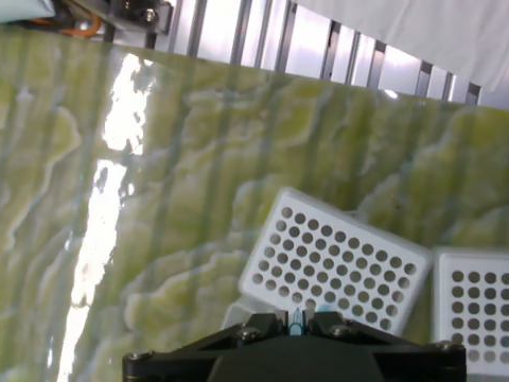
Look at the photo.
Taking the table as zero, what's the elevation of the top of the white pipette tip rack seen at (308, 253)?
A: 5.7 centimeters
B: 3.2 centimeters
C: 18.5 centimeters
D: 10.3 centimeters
A
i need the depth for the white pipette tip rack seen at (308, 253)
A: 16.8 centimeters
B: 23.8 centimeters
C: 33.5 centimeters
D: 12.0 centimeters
C
